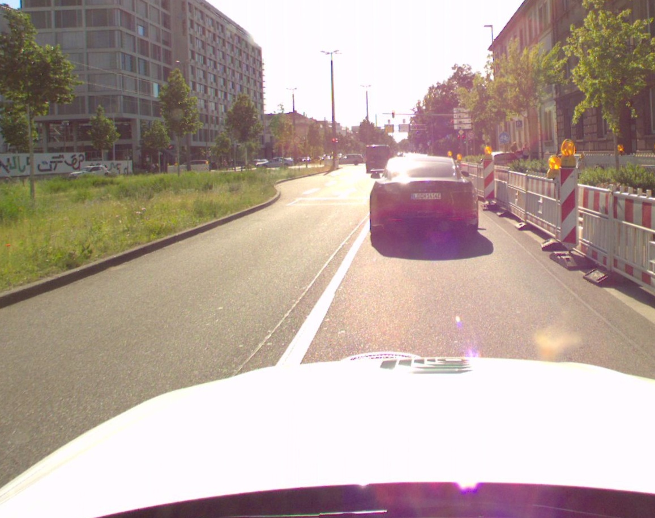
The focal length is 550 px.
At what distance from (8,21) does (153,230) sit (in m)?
9.42

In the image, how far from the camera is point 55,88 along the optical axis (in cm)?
1614

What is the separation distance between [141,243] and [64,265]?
69.2 inches

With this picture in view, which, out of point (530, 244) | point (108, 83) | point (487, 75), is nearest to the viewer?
point (530, 244)

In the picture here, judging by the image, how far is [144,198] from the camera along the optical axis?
13442 mm

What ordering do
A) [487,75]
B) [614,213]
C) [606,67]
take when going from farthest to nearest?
[487,75]
[606,67]
[614,213]

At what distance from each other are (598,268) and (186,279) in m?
4.97

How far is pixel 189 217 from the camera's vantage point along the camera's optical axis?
12.6 m

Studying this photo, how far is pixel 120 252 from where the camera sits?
8662 millimetres

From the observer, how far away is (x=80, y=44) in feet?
265

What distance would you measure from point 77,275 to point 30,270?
560 mm

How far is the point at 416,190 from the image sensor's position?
8.94 m

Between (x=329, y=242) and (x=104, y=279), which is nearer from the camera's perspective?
(x=104, y=279)

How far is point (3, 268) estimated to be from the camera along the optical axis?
7.78 meters

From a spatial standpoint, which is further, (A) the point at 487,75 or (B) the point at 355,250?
(A) the point at 487,75

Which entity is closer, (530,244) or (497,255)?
(497,255)

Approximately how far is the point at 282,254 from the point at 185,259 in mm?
1408

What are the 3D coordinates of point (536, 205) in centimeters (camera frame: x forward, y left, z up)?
(947, -379, 90)

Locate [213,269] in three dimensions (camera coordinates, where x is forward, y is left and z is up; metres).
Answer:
(7.83, 1.44, -0.09)

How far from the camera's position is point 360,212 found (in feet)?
45.3

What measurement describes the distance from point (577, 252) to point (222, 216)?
26.5 feet

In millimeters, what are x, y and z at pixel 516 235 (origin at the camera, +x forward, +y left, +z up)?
(9456, -3387, 381)

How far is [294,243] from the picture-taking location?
375 inches
